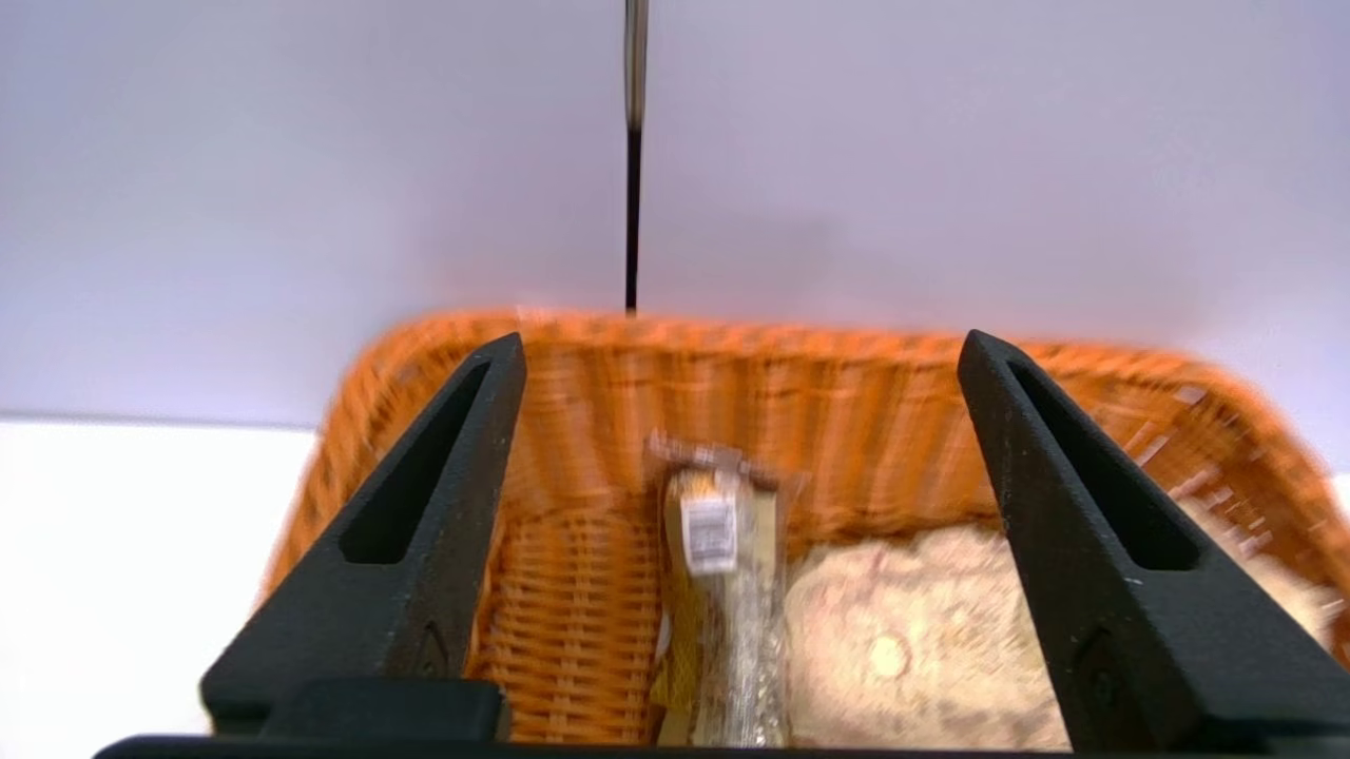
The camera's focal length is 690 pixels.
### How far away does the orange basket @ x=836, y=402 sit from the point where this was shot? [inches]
About 9.2 in

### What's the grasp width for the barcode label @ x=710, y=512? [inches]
About 0.6 in

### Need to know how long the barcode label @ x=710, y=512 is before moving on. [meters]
About 0.024 m

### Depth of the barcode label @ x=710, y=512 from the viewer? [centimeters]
About 22.0 cm

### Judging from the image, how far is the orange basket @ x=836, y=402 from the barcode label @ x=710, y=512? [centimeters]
About 5.8 cm

